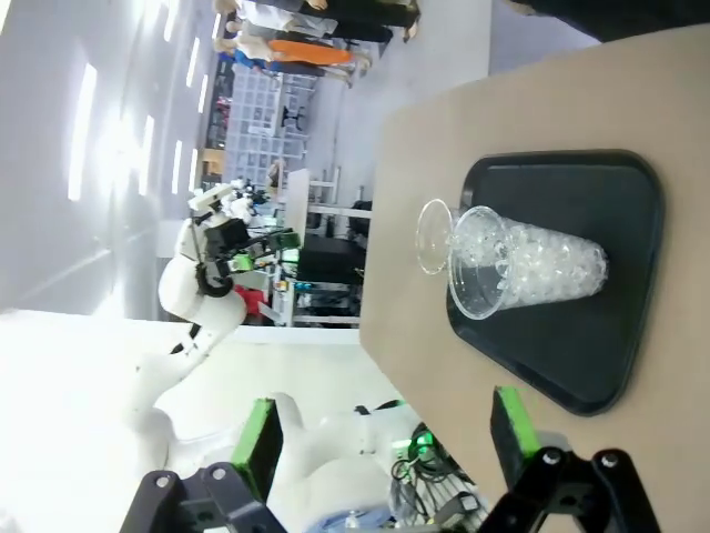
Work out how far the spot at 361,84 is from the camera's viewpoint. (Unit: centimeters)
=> about 391.3 centimeters
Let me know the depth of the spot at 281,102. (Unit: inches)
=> about 215.8 inches
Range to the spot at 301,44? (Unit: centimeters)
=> about 318.7 centimeters
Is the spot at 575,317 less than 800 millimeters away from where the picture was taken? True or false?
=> true
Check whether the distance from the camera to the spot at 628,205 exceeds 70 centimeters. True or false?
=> false
